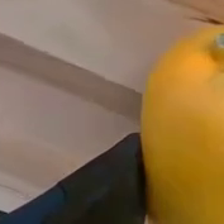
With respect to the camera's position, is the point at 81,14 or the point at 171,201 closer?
the point at 171,201

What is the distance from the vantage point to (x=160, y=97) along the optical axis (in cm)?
9.0

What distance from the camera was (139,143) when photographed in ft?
0.317

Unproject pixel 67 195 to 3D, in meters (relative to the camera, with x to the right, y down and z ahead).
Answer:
(-0.007, 0.014, 0.074)

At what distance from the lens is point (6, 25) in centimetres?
12.0

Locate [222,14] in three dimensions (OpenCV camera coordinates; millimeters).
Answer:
(28, -25, 100)

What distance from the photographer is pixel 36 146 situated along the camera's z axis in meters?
0.148

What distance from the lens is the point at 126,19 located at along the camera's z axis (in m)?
0.108

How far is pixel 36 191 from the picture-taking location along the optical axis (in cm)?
16.4

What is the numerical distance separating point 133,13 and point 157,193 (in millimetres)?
46

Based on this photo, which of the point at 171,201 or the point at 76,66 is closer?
the point at 171,201

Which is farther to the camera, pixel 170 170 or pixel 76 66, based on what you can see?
pixel 76 66

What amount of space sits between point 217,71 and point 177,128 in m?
0.015

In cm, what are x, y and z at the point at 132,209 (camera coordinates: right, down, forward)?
(0.5, 2.0, 8.7)

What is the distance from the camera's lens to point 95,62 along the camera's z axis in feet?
0.394

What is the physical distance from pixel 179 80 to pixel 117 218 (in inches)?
1.19

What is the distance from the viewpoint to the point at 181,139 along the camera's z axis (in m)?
0.085

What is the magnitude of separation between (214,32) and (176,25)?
0.69 inches

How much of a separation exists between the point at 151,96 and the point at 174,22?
0.024 m

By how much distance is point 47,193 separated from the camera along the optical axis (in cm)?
7.5

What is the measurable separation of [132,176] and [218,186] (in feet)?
0.057
